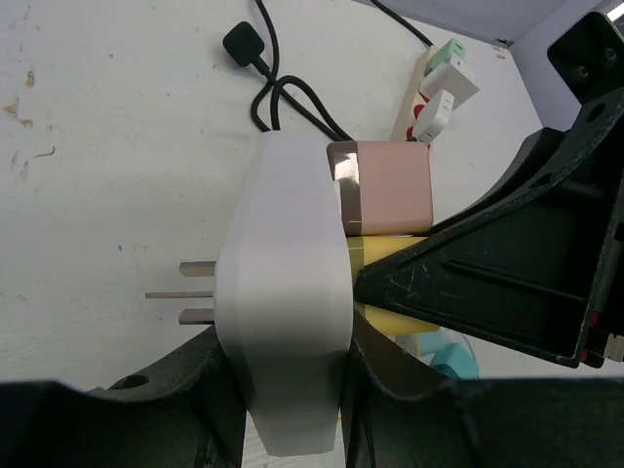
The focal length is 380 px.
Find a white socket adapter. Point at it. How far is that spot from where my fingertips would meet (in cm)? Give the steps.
Where the fingertips would meet: pixel (297, 300), depth ≈ 14.8 cm
White socket adapter: pixel (453, 77), depth ≈ 46.8 cm
Ahead = object depth - fingertip depth = 46.8 - 14.8 = 32.0 cm
Right of the fingertips ≈ 17.6 cm
Down from the fingertips ≈ -22.2 cm
Total distance = √(ahead² + right² + down²) = √(32.0² + 17.6² + (-22.2)²) = 42.7 cm
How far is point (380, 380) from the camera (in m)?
0.069
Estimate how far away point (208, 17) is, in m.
0.409
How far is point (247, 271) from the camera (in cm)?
8.3
